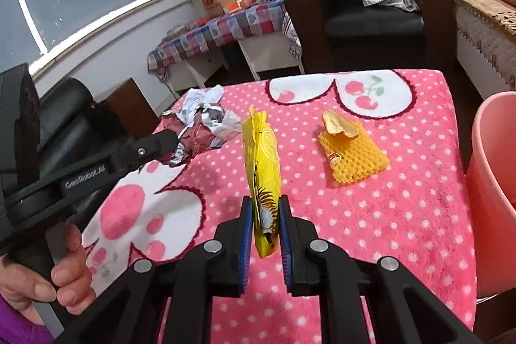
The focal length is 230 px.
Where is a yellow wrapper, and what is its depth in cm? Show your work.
Pixel: (263, 167)
Edges: (248, 184), (280, 179)
Apparent size = √((280 - 248)² + (184 - 179)²) = 32 px
True size ≈ 1.8 cm
Distance = focal length · true size / apparent size = 230 · 1.8 / 32 = 12.9 cm
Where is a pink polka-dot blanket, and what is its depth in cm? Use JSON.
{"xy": [409, 212], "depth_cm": 16.7}
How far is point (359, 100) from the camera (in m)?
0.298
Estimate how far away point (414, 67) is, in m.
1.004
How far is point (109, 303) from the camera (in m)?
0.045
